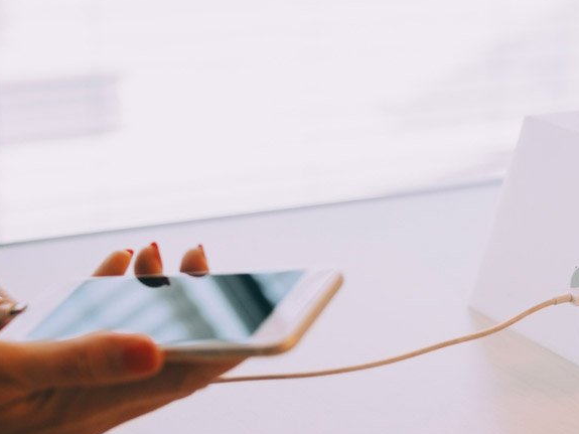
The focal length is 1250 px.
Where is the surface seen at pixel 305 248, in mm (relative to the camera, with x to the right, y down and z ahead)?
(15, 27, 1100)

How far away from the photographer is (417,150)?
2511mm

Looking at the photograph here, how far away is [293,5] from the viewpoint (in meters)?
2.30

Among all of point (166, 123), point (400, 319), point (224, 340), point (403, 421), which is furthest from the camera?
point (166, 123)

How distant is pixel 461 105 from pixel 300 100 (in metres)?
0.37

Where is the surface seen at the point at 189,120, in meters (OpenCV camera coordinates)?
(-0.18, -0.17, 2.28)

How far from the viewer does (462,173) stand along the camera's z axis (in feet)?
8.46

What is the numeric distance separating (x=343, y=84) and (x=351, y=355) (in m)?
1.58

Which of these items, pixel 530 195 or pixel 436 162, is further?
pixel 436 162

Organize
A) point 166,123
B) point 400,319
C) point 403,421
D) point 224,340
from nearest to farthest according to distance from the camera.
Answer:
point 224,340
point 403,421
point 400,319
point 166,123

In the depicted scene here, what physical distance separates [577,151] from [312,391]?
246mm

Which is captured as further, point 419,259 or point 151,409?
point 419,259

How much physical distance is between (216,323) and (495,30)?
2003 millimetres

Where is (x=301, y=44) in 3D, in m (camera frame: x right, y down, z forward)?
(0.02, -0.32, 2.33)

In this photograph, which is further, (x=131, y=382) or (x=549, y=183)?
(x=549, y=183)

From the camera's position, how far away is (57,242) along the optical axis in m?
1.14

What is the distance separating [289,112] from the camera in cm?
235

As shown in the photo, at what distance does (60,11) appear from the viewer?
2.13 m

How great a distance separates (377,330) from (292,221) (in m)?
0.30

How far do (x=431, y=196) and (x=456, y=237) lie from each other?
14cm

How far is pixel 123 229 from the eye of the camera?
117 cm

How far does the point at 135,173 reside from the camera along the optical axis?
89.4 inches

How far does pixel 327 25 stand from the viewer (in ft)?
7.68
